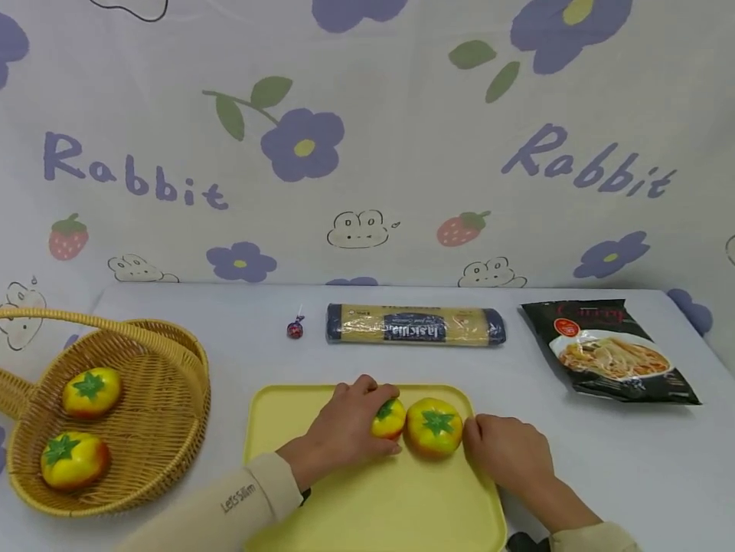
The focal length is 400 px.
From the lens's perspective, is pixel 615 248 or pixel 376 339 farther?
pixel 615 248

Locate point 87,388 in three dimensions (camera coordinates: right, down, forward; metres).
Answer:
(-0.371, 0.165, 0.486)

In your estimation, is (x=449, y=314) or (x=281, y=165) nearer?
(x=281, y=165)

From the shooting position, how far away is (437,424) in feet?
1.638

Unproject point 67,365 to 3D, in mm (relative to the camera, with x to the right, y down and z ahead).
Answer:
(-422, 140, 513)

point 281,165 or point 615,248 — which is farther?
point 615,248

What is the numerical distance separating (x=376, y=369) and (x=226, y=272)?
323 millimetres

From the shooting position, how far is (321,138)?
49.0 centimetres

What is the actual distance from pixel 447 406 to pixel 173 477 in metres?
0.347

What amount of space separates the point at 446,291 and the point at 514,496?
1.183 feet

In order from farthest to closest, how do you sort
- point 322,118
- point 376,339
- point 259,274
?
point 259,274 > point 376,339 > point 322,118

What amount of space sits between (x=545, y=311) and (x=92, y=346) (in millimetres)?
705

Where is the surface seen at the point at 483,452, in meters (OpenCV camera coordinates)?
(0.135, 0.232, 0.499)

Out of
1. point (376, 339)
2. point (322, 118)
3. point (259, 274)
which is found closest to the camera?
point (322, 118)

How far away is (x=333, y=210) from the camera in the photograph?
0.592m

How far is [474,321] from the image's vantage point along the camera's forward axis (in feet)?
2.144

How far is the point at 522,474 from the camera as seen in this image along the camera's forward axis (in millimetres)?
469

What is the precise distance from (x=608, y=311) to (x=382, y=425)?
433mm

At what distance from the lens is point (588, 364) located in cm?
60.6

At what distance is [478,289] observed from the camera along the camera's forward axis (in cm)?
75.3

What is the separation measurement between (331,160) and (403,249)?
21.7 centimetres

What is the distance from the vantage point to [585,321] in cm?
65.8

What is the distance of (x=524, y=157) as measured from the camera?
1.812 ft
